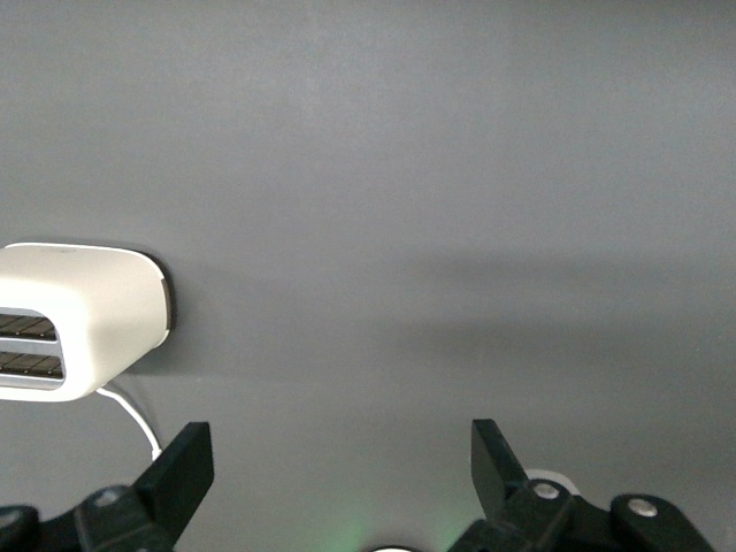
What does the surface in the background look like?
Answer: It is a plain, smooth grey surface with soft shadows on it.
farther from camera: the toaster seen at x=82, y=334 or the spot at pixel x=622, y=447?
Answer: The spot at pixel x=622, y=447.
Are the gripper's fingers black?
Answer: Yes, they are black.
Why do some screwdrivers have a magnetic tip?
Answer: A magnetic tip holds a steel screw in place so that it doesn't fall off while being positioned.
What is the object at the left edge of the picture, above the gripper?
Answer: A white toaster
